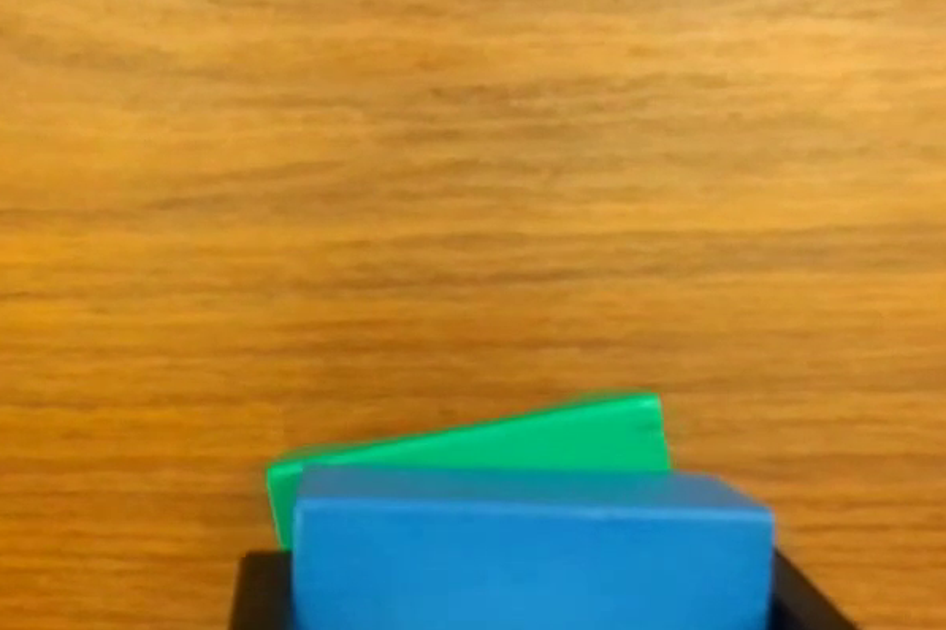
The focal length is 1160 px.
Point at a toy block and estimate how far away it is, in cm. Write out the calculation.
Pixel: (528, 600)
Endpoints: (290, 588), (768, 605)
Size in pixels = √((768 - 290)² + (605 - 588)²) = 478 px
Real size ≈ 6.1 cm
Distance = focal length × real size / size in pixels = 1160 × 6.1 / 478 = 14.8 cm
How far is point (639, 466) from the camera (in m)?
0.190
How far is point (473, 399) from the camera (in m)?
0.203
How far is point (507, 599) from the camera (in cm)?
15.1
